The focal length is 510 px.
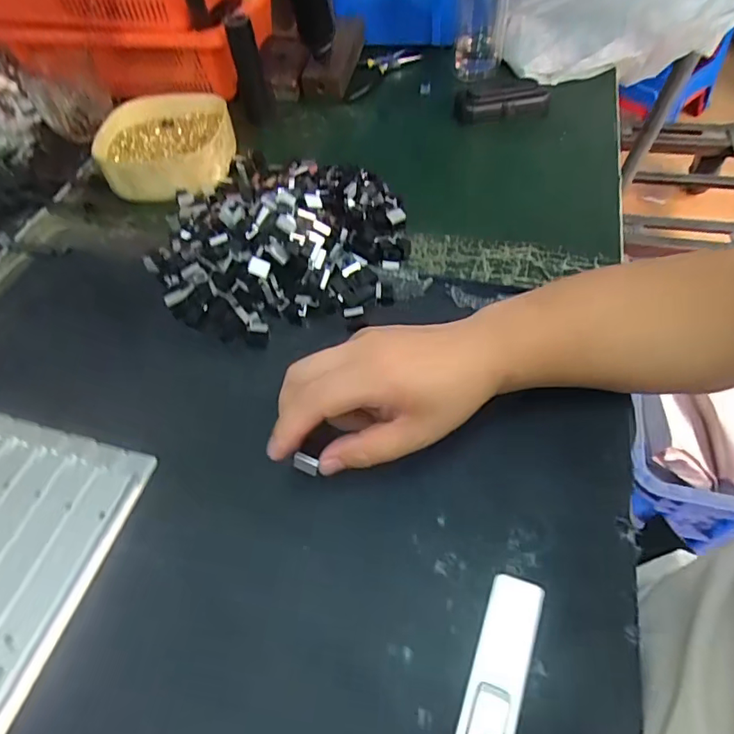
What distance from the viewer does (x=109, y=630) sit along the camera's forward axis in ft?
0.955

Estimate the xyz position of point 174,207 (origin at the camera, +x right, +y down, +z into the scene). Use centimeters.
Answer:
(-20.8, -17.2, 54.6)

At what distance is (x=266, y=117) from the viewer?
2.103 feet

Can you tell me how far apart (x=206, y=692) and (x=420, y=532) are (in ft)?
0.482

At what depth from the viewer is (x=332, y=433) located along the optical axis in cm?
31.7

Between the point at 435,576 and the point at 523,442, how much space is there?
0.104 m

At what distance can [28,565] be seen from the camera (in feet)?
1.006

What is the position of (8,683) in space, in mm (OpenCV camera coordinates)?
(-194, 172, 274)

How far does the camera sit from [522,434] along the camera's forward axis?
1.102ft

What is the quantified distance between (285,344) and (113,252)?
0.765ft

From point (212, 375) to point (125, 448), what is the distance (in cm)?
8.4

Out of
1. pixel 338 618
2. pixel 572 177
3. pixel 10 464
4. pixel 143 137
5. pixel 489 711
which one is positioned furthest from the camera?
pixel 572 177

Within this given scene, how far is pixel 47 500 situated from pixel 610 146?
0.973 metres

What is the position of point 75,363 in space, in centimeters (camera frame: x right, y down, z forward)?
(-24.4, -0.3, 42.3)

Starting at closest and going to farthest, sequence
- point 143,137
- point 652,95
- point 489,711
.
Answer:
point 489,711
point 143,137
point 652,95

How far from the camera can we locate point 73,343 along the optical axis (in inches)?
17.01

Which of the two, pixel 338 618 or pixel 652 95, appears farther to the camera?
pixel 652 95

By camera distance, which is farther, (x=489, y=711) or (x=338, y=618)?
(x=338, y=618)

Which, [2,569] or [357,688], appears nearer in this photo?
[357,688]

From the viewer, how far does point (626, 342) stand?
0.329m

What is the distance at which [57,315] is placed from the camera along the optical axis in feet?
1.482

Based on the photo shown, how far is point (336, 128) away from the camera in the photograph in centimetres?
63.5

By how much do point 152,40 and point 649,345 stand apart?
2.123 ft
